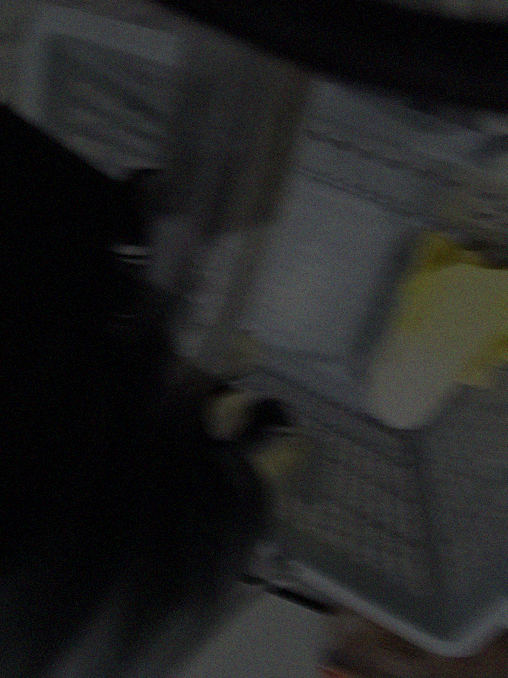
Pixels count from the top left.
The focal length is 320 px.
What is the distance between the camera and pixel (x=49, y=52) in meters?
0.159 metres
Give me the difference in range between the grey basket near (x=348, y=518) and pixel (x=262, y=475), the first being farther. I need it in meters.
0.174 metres
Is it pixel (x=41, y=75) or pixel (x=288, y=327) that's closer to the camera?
pixel (x=41, y=75)
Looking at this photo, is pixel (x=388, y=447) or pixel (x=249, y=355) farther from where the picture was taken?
pixel (x=388, y=447)
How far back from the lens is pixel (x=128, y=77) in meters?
0.177 metres
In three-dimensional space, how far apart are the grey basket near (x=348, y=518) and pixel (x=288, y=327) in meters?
0.207 metres
